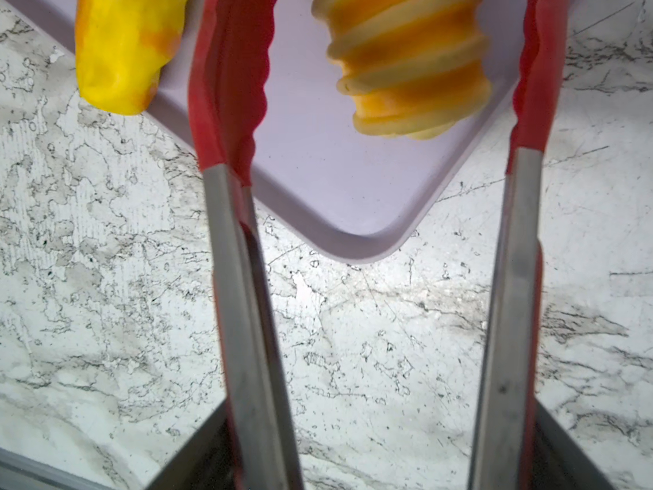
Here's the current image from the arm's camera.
How far apart are the fingertips and the tray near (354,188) in mm? Use a full sentence.
Answer:
Distance from the claw tips to the tray is estimated at 113 mm.
